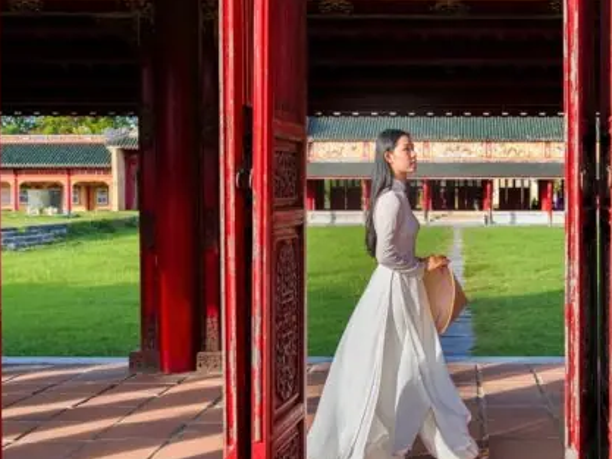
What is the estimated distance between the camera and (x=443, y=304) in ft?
15.0

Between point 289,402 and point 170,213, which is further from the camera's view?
point 170,213

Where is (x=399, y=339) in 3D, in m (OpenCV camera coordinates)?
(0.46, 0.53, 4.35)

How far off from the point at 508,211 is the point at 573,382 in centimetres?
3250

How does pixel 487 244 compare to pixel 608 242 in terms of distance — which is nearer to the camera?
pixel 608 242

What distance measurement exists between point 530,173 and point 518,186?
2884 millimetres

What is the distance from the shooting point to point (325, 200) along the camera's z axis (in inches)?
1384

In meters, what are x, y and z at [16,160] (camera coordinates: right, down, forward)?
(-12.90, -3.26, 43.90)

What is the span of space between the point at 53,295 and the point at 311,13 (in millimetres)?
8423

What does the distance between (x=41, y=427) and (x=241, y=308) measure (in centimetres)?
267

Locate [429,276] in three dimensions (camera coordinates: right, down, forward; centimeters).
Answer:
(64, 24, 458)

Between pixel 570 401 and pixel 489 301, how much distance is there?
351 inches

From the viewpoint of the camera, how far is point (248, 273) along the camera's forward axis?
3375 mm

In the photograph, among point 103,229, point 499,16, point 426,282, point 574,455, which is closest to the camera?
point 574,455

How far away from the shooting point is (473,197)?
36156mm

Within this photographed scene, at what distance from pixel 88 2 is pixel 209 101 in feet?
3.85

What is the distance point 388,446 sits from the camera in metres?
4.21

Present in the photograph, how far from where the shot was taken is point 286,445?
11.7ft

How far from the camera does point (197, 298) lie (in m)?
7.03

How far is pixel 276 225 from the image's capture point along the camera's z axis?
3428 millimetres

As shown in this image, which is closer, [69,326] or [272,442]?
[272,442]

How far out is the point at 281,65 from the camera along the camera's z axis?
11.2 ft

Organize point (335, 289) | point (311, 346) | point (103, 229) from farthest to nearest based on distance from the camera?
point (103, 229)
point (335, 289)
point (311, 346)
